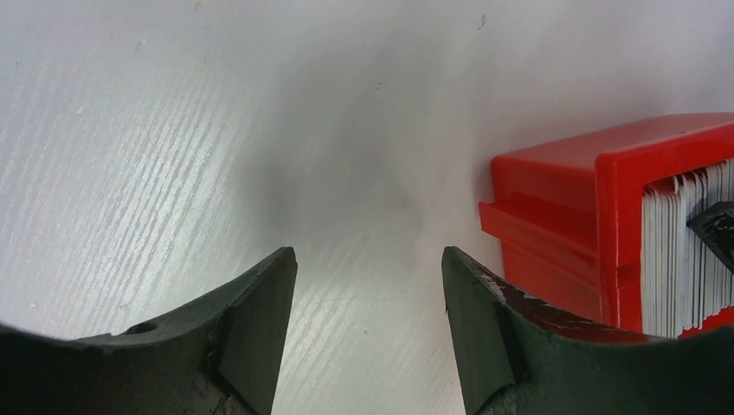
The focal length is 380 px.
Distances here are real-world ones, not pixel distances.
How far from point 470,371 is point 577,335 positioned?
0.168ft

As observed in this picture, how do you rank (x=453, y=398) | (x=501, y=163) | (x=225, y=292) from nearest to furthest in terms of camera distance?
(x=225, y=292) → (x=501, y=163) → (x=453, y=398)

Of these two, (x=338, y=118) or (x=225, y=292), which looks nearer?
(x=225, y=292)

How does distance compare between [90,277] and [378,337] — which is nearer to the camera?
[90,277]

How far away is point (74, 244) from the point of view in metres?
0.141

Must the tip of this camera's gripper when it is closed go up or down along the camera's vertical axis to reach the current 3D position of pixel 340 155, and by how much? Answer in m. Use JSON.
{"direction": "up", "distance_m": 0.041}

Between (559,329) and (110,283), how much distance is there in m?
0.159

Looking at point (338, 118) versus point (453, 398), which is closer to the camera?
point (338, 118)

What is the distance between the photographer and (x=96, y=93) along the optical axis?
0.434ft

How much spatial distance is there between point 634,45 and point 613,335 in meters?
0.173

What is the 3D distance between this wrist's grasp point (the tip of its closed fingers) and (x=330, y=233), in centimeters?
2.3

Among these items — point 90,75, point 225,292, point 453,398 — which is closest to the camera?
point 225,292

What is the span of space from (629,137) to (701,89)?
9.2cm

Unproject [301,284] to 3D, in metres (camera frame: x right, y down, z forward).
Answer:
(-0.032, 0.033, 0.165)

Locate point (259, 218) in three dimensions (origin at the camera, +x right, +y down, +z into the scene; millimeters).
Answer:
(-47, 4, 154)

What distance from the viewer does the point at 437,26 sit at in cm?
15.5

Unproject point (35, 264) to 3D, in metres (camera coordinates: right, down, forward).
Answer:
(-0.127, 0.021, 0.139)

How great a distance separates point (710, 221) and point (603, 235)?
34 mm

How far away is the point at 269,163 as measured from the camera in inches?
5.94

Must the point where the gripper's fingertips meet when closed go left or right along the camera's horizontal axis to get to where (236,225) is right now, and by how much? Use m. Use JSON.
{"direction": "left", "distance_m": 0.054}

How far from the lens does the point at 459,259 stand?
12.3 centimetres

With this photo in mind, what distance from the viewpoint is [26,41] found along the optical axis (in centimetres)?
12.5

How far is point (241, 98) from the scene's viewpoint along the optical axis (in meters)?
0.144

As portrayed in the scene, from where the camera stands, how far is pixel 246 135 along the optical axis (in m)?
0.147

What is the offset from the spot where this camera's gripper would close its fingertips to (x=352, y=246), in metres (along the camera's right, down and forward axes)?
(-0.007, -0.002, 0.017)

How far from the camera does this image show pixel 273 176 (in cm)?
15.2

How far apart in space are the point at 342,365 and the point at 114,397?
0.457 feet
